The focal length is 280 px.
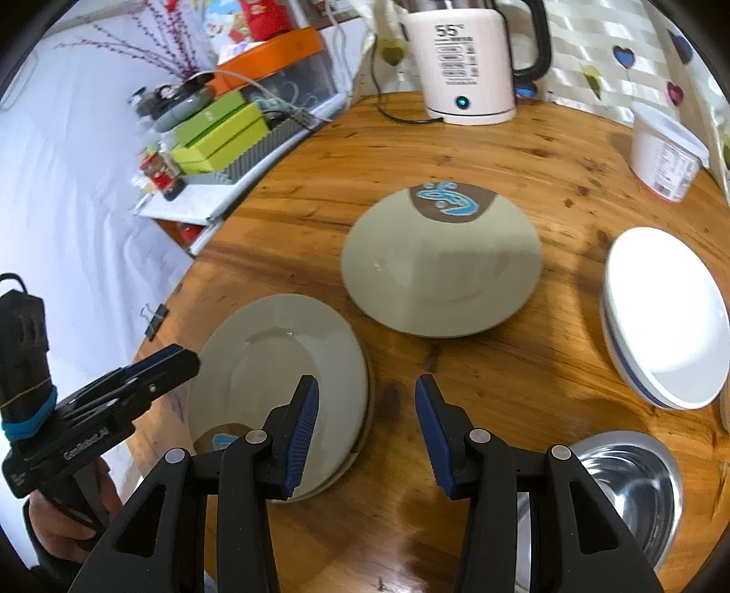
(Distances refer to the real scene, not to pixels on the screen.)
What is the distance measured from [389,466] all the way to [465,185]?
0.743 feet

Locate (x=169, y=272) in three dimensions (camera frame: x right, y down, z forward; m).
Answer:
(-0.820, -0.157, 0.965)

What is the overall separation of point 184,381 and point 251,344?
0.237ft

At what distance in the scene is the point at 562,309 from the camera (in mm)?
159

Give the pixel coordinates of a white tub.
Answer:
[664,151]

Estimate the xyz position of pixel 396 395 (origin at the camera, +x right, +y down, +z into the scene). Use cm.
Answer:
(2.0, 5.4, 16.9)

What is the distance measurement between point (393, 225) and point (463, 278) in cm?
7.6

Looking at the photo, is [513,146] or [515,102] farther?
[515,102]

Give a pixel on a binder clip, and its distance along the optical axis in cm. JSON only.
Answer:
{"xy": [155, 319], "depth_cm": 30.1}

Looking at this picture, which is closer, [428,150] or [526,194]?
[526,194]

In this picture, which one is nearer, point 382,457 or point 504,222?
point 382,457

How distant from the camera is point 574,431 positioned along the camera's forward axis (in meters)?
0.12

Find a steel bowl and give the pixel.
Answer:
(634, 493)

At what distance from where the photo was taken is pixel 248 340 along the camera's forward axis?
212 millimetres

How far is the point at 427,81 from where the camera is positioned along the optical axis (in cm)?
29.2

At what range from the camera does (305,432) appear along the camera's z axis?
0.09 m

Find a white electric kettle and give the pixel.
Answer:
(466, 59)

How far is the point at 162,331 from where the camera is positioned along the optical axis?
285mm

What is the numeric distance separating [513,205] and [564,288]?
77 millimetres

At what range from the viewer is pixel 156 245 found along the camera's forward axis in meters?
0.88

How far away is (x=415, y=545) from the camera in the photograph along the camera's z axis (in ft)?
0.38
